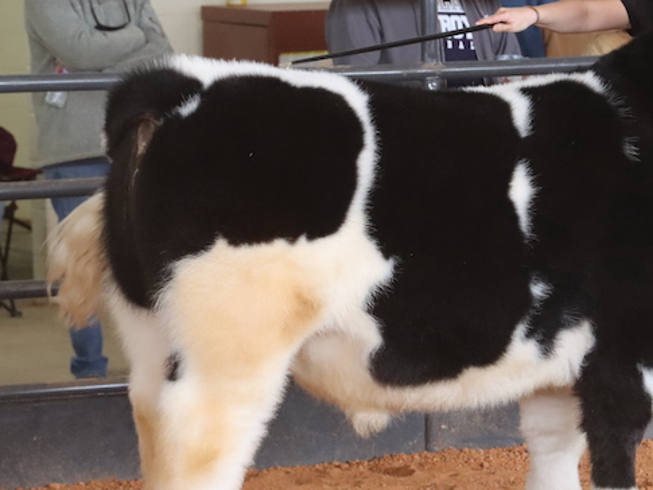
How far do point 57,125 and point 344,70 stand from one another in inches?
112

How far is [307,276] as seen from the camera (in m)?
6.95

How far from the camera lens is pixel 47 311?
17.7m

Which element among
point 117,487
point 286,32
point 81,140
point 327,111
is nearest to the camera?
point 327,111

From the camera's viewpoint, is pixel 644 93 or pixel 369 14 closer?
pixel 644 93

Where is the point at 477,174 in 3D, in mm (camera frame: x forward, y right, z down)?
(7292, 379, -178)

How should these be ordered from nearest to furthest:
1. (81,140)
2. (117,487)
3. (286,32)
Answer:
(117,487) → (81,140) → (286,32)

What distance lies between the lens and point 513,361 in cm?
740

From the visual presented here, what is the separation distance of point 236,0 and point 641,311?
12231mm

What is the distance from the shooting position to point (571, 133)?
755cm

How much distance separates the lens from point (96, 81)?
9.87m

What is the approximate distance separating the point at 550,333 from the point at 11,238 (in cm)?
1277

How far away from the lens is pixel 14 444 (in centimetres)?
1017

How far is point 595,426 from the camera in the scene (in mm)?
7685

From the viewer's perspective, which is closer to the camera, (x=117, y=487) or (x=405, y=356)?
(x=405, y=356)

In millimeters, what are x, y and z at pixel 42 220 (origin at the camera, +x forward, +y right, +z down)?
(18582, -1805, -158)

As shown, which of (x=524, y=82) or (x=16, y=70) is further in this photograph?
(x=16, y=70)

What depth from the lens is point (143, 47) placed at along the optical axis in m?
12.3

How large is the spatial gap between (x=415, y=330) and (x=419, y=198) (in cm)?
33

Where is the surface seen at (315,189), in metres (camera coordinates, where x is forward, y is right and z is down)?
(6.98, -0.03, -0.13)

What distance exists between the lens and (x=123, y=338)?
295 inches

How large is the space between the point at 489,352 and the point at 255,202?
0.80 metres

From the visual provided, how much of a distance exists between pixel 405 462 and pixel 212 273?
13.0 feet
